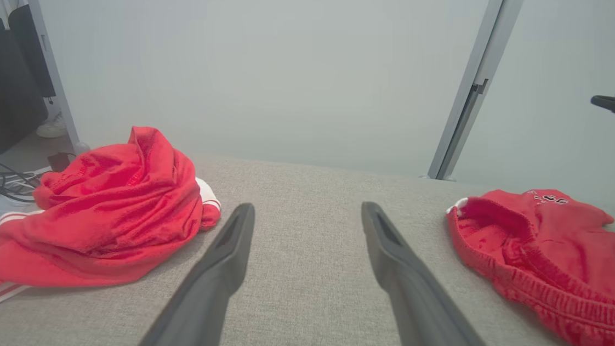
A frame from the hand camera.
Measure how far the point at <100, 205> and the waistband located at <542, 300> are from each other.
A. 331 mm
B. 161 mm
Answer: A
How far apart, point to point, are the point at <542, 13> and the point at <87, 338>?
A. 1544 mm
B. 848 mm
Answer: B
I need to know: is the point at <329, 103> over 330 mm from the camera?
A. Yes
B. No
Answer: A
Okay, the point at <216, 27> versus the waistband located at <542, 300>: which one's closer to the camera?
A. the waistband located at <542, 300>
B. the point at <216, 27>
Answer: A
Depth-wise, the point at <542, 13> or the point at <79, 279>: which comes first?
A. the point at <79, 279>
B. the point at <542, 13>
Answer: A
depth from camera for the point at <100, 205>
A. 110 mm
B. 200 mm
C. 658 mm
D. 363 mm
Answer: B
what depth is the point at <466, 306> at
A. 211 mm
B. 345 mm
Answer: A
